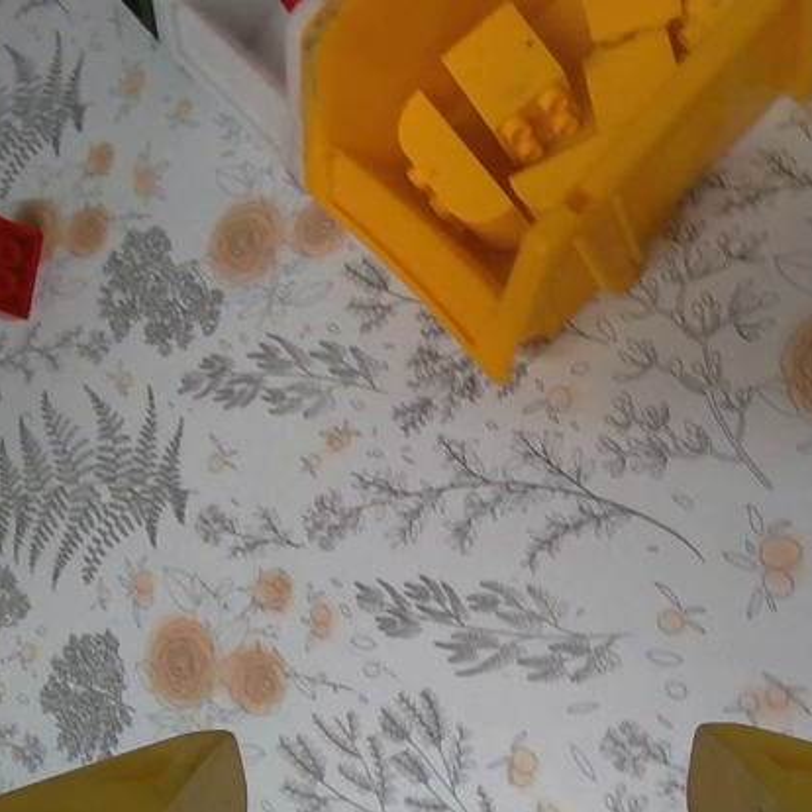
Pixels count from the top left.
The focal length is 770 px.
How far would the fingers have to move in a straight line to touch the red lego at (0, 253)? Answer in a sentence. Answer: It's 40.9 cm.
Lining up with the orange bin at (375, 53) — what's the left/right and up/down move for the gripper? Reply in plain English. Answer: 2.8 cm to the left and 9.1 cm up to line up with the orange bin.
What's the remaining forward stroke to the orange bin? Tell me briefly. Answer: 23.5 cm or so.
